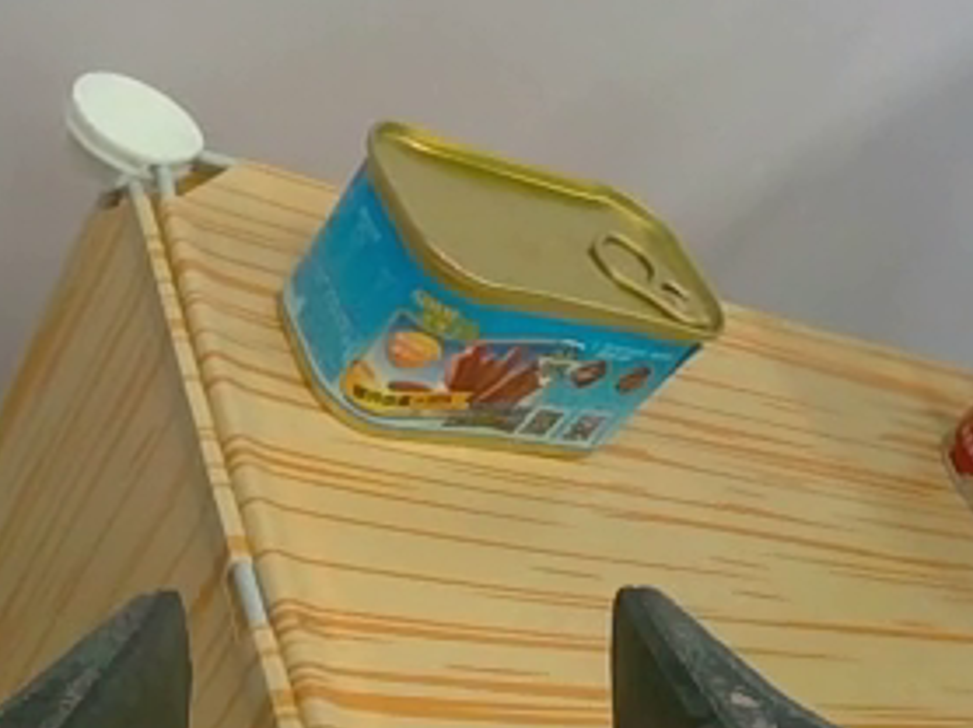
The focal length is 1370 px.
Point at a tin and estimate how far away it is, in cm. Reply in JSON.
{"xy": [484, 302], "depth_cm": 29.2}
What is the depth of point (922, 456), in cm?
47.9
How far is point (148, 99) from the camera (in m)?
0.35
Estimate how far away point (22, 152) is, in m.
0.51
